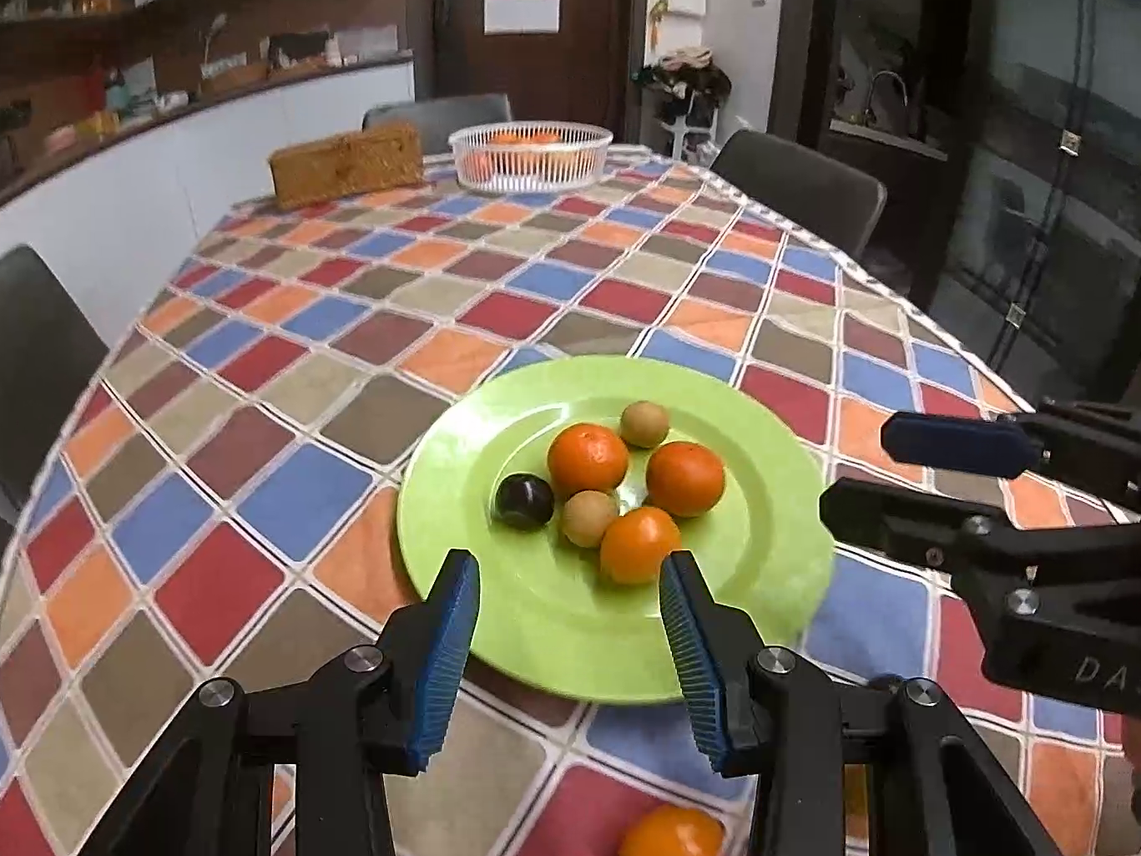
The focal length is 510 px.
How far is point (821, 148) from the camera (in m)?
1.561
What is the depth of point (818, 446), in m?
0.303
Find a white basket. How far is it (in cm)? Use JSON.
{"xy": [530, 154], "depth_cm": 68.1}
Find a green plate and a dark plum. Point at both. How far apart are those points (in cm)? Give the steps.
Green plate: at (766, 557), depth ≈ 22.5 cm
Dark plum: at (524, 500), depth ≈ 23.5 cm
Gap across the image ≈ 11.7 cm
Depth gap = 23.5 - 22.5 = 1.0 cm
Straight-line distance = √(gap across the image² + depth gap²) = √(11.7² + 1.0²) = 11.7 cm
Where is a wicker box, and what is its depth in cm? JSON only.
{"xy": [345, 165], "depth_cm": 67.4}
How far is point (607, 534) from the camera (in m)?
0.219
